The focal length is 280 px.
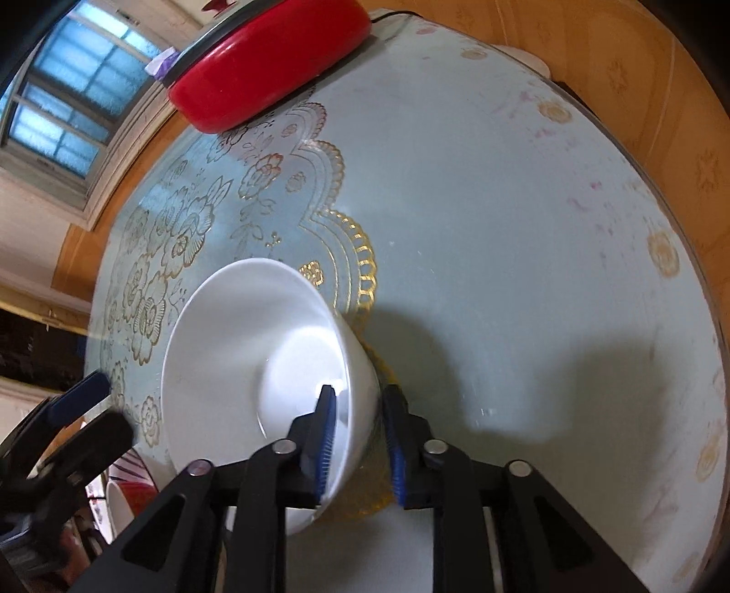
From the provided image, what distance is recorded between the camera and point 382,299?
13.8 cm

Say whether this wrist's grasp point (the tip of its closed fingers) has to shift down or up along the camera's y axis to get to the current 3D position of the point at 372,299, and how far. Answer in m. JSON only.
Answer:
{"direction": "up", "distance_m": 0.046}

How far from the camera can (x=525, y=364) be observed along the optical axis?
10.2cm

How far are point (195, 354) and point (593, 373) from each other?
179 millimetres

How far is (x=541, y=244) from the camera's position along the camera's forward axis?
0.108m

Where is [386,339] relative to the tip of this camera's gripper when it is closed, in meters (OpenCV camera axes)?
(0.012, -0.027, 0.003)

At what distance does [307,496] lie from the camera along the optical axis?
61 mm

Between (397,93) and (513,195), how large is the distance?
141mm

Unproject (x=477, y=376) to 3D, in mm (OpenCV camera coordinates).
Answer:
(50, 25, 110)

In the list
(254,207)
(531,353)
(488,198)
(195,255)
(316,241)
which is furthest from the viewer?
(195,255)

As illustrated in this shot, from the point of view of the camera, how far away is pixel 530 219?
0.370ft

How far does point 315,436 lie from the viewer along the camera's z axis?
0.246ft

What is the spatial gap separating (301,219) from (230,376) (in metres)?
0.110

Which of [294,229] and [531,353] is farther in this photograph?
[294,229]

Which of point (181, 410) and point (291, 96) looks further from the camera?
point (291, 96)

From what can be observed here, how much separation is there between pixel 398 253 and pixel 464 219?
3.9cm

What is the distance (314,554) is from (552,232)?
0.701ft

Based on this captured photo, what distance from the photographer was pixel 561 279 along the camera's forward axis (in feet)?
0.333

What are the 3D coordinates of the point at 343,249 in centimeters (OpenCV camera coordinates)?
(-0.9, -3.9, 15.6)

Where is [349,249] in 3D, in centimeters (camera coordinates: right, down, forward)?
(-0.6, -3.9, 15.4)

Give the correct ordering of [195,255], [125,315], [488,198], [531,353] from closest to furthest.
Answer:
[531,353] → [488,198] → [195,255] → [125,315]

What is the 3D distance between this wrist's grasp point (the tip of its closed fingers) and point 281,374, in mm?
40

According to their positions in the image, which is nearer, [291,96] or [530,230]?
[530,230]

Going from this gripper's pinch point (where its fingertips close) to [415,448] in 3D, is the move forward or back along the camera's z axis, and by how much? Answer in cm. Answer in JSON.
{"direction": "back", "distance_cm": 5.5}

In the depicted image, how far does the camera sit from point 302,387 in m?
0.129

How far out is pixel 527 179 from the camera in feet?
0.383

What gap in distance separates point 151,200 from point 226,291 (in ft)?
1.595
